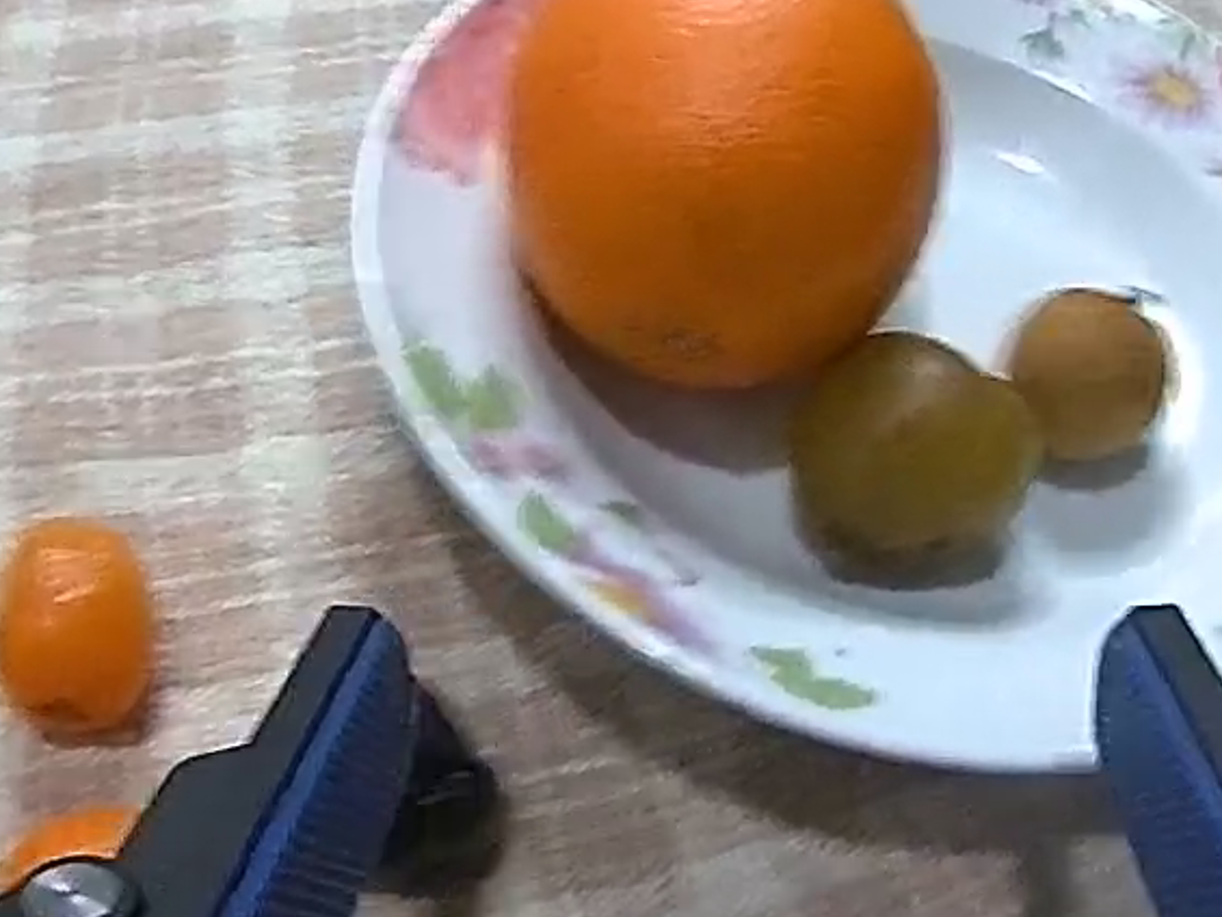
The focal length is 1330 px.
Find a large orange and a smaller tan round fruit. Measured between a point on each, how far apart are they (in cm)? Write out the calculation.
Large orange: pixel (727, 94), depth ~ 16.9 cm
Smaller tan round fruit: pixel (1086, 357), depth ~ 19.6 cm
Gap across the image ~ 6.4 cm
Depth gap = 19.6 - 16.9 = 2.7 cm
Total distance = sqrt(gap across the image**2 + depth gap**2) = sqrt(6.4**2 + 2.7**2) = 6.9 cm
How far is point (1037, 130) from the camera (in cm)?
25.7
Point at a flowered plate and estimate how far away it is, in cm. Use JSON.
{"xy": [1123, 152], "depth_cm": 25.2}
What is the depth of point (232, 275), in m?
0.213
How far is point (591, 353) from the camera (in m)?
0.200
